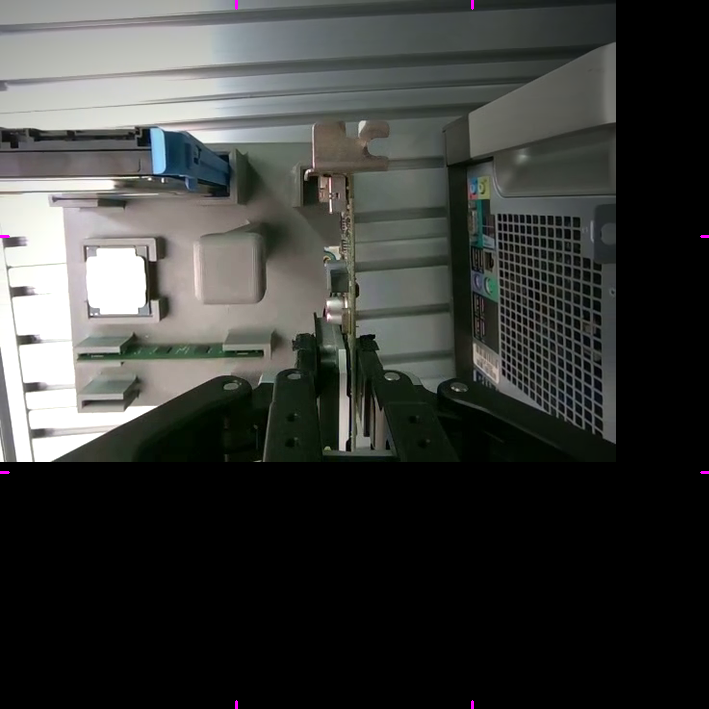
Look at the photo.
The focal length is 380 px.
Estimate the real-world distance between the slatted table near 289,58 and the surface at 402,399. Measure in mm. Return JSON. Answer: {"estimate_mm": 269}
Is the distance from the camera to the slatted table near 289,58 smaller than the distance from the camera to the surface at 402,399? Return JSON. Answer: {"estimate": false}
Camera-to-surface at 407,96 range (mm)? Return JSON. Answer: {"estimate_mm": 295}
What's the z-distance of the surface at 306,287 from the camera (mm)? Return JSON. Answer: {"estimate_mm": 302}
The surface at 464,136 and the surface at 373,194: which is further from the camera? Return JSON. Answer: {"estimate": "surface at 373,194"}
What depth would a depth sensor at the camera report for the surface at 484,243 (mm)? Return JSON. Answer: {"estimate_mm": 265}
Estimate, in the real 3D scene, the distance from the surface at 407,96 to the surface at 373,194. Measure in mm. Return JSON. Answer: {"estimate_mm": 81}
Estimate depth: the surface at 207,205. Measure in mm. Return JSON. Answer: {"estimate_mm": 281}
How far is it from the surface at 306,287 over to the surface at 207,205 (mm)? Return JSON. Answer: {"estimate_mm": 99}
